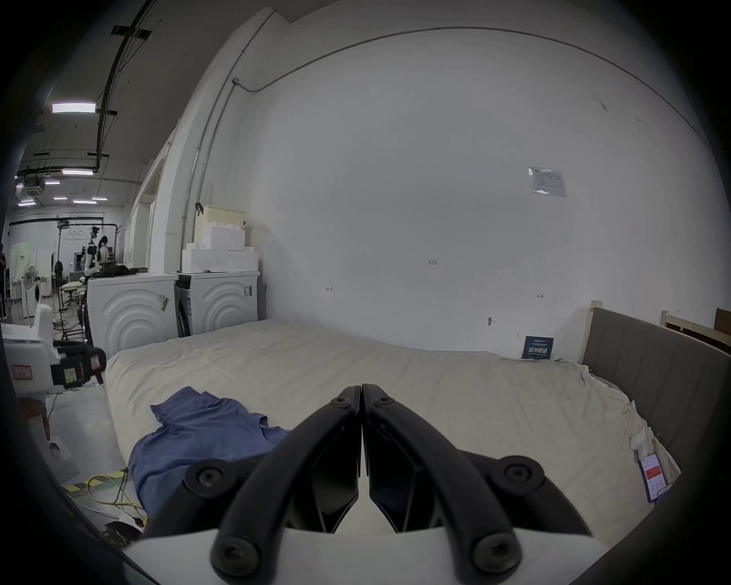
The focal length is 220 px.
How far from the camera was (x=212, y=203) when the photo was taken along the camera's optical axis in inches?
67.98

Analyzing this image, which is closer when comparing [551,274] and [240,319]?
[551,274]

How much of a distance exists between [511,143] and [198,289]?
2008 mm

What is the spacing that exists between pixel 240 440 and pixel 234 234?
53.51 inches

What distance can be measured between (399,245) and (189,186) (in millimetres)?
2025

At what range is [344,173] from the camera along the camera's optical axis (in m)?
1.278

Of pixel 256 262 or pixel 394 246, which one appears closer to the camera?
pixel 394 246

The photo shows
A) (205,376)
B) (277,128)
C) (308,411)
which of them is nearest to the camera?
(308,411)

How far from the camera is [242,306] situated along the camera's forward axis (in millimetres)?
1382

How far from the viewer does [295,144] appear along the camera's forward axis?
1.438 metres

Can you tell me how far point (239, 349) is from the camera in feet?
2.821

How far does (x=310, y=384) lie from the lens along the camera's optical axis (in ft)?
2.170

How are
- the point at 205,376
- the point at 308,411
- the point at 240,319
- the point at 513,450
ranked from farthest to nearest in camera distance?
1. the point at 240,319
2. the point at 205,376
3. the point at 308,411
4. the point at 513,450

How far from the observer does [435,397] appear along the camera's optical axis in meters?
0.614

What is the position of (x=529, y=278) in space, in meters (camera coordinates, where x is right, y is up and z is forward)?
(0.836, 0.072, 0.900)

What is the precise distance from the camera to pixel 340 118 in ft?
4.121

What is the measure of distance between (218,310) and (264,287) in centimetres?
49.8

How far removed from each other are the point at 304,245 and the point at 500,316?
4.253 feet

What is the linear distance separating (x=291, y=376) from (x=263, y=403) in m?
0.182

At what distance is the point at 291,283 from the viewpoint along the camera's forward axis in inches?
59.89

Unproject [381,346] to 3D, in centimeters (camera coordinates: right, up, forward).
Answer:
(7.9, -27.4, 109.1)

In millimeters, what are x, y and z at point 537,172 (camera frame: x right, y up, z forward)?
(934, 658, 810)

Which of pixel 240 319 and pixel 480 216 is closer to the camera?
pixel 480 216
